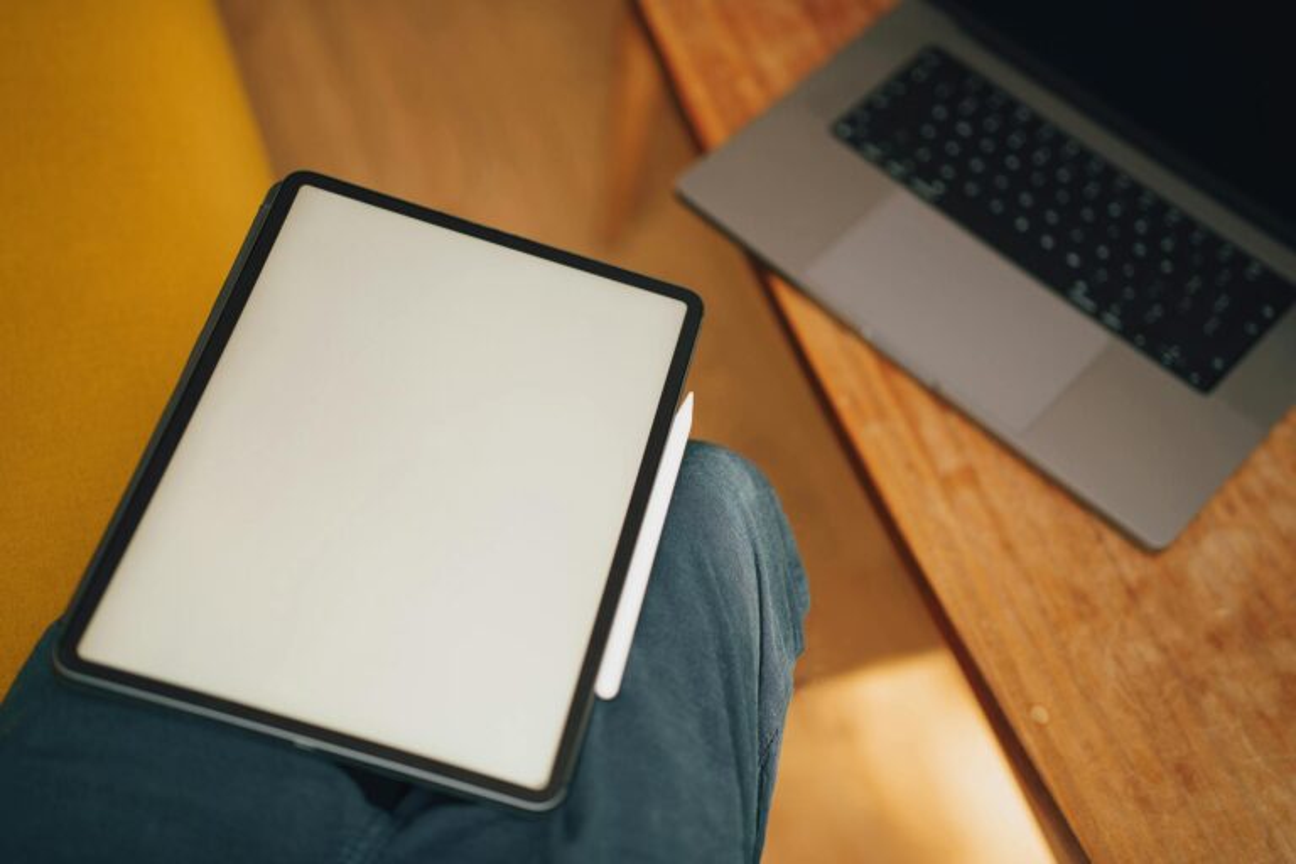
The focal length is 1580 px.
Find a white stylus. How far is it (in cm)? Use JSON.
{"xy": [645, 556], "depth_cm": 74.1}
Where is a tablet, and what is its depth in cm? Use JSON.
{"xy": [395, 493], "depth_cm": 72.5}
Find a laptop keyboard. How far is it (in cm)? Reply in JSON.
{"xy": [1069, 216], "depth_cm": 94.0}
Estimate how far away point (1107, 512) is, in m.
0.87
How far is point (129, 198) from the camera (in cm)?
86.5
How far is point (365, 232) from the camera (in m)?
0.77
